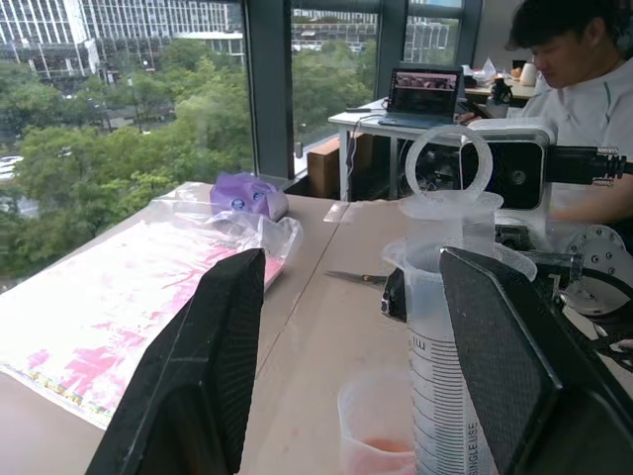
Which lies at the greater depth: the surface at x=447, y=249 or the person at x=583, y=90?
person at x=583, y=90

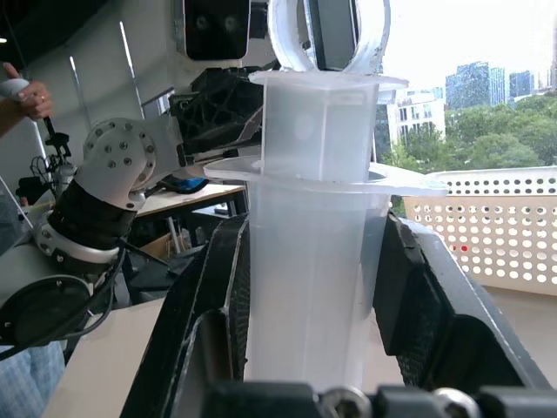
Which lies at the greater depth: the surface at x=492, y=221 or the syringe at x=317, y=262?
surface at x=492, y=221

